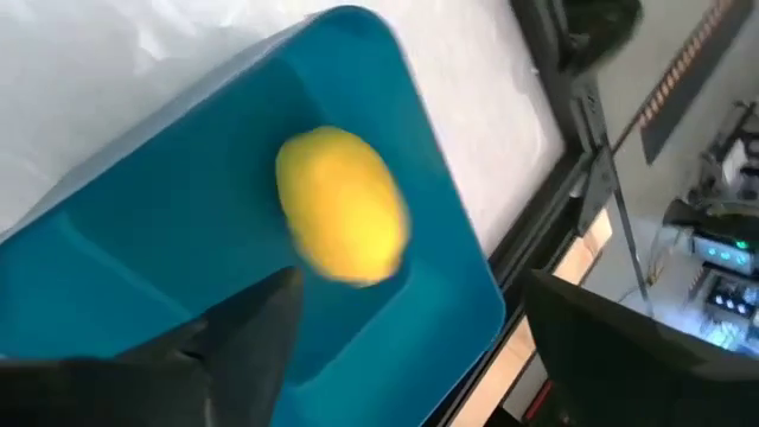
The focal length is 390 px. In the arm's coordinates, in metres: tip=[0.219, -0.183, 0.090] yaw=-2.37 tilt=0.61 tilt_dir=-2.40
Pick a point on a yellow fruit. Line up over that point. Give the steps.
Yellow fruit: at (344, 224)
Where the gripper would land: (342, 229)
Gap right in the picture ≈ 0.001 m
Gap up in the picture ≈ 0.001 m
Picture right, in the arm's axes = (cos(yaw), sin(yaw)) = (cos(-2.37), sin(-2.37)) = (-0.717, -0.697)
Picture up, in the arm's axes = (-sin(yaw), cos(yaw)) = (0.697, -0.717)
Move = gap right × picture right + gap up × picture up = 0.001 × (-0.717, -0.697) + 0.001 × (0.697, -0.717) = (0.000, -0.001) m
New position = tip + move = (0.219, -0.183) + (0.000, -0.001) = (0.219, -0.184) m
Length of the move = √(0.000² + (-0.001)²) = 0.001 m
Lined up before moving (within 0.02 m)? 0.001 < 0.02, so yes
